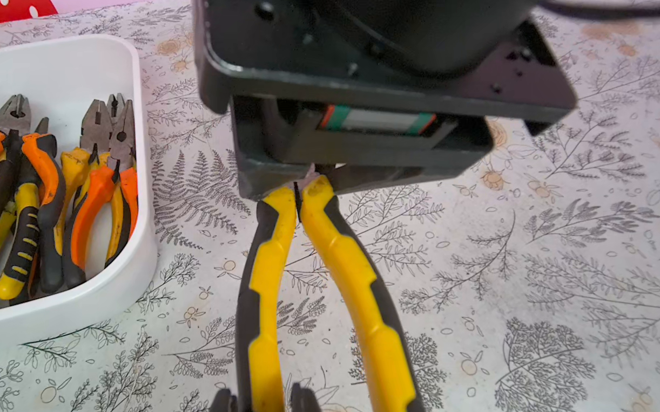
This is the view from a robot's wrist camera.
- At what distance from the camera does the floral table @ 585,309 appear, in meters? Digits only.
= 0.274
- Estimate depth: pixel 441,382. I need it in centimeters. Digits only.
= 23.6
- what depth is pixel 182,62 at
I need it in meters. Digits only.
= 0.386
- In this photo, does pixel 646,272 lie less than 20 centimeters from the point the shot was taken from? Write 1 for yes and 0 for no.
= 0
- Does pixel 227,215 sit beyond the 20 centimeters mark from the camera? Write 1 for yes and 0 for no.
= 1
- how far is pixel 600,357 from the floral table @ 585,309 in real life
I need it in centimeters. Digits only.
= 2.9
